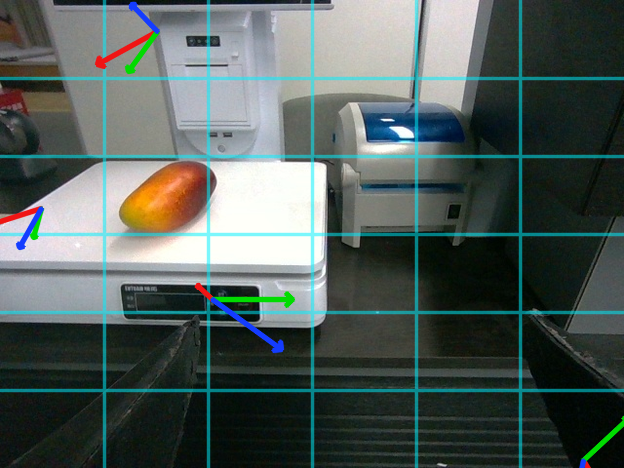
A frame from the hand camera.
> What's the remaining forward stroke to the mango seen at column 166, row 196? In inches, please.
10.9 inches
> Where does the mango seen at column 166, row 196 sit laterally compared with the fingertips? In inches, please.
left by 6.4 inches
